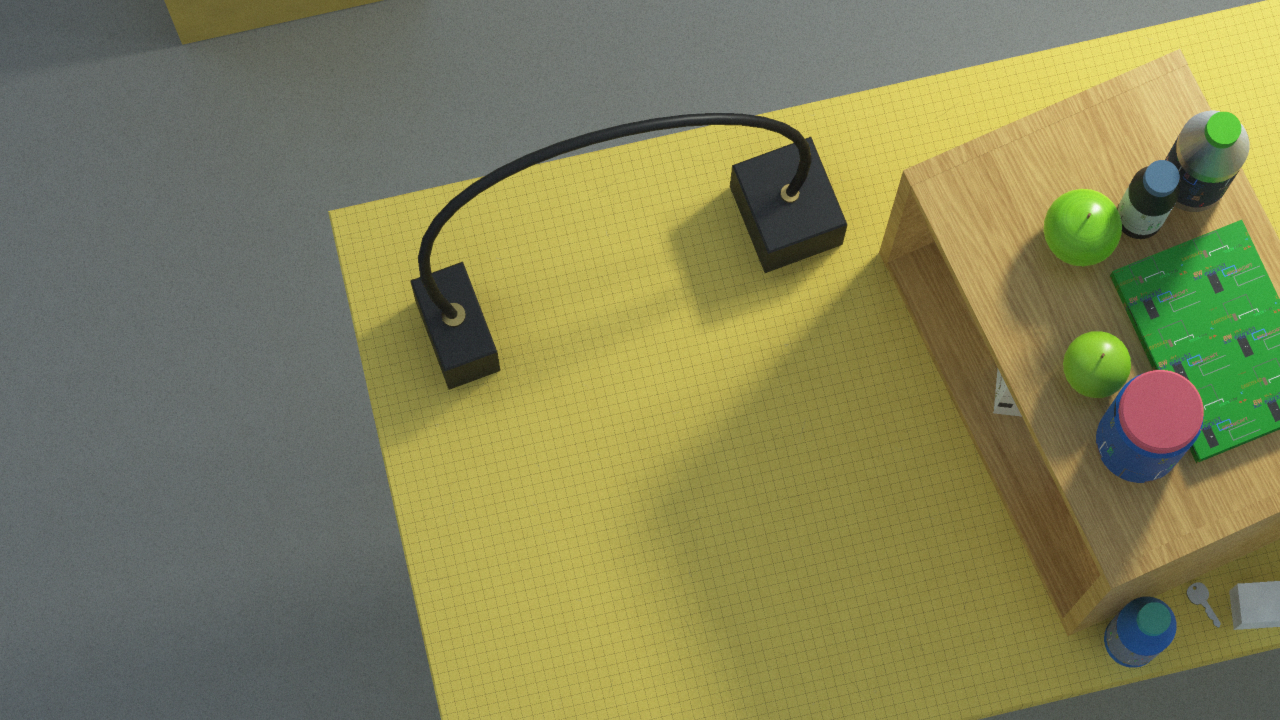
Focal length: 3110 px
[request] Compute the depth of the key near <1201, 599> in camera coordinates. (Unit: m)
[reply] 3.03
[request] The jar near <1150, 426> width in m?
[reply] 0.08
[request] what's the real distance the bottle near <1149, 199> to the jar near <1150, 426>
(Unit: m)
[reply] 0.21
